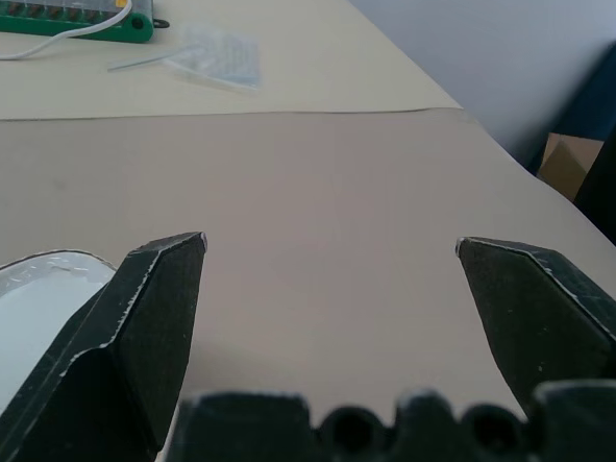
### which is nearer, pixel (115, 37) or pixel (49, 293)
Pixel (49, 293)

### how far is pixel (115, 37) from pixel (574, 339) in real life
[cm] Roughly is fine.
47 centimetres

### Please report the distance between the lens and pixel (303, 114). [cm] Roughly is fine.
40 centimetres

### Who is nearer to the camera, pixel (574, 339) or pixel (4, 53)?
Pixel (574, 339)

